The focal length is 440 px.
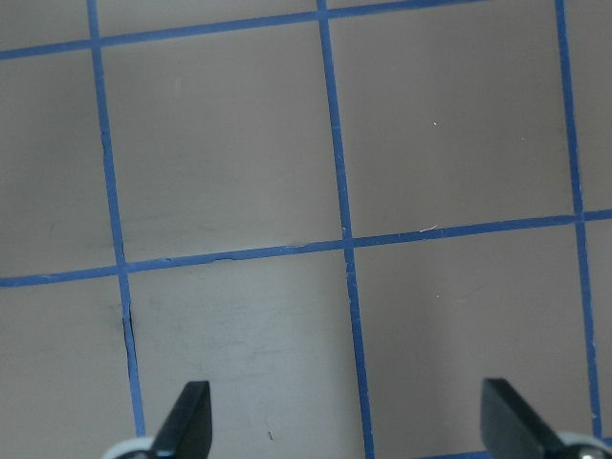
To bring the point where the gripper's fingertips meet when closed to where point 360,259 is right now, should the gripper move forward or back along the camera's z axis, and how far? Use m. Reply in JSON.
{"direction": "forward", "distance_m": 0.303}

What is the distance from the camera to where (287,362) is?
0.468 metres

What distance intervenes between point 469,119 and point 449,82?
42mm

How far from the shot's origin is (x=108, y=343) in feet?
1.547

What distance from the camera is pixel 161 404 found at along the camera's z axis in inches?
18.58

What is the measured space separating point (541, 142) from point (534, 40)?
10.6 centimetres

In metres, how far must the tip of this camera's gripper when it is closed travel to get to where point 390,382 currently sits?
0.331

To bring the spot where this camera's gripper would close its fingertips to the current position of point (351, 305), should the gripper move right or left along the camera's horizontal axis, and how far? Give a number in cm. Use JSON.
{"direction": "right", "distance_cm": 3.1}

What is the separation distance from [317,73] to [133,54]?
0.639 ft

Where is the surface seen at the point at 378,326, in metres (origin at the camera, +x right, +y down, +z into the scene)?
(0.071, 0.103, 0.465)

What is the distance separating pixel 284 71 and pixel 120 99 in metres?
0.175

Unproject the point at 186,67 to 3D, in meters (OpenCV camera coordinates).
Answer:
(-0.129, -0.169, 0.463)

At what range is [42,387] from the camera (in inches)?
18.66

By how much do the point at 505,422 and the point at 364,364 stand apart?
13.82 inches

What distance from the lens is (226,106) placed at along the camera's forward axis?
46.3cm

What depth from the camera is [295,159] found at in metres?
0.463

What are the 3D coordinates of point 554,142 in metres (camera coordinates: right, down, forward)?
(0.252, -0.089, 0.457)

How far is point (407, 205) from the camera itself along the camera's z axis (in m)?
0.461

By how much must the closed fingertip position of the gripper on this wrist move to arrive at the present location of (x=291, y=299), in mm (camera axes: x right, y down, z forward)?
(-32, 16, 306)

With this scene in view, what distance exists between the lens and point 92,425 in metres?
0.474

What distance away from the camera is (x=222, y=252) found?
0.467 metres

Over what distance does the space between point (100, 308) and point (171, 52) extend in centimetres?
28.1
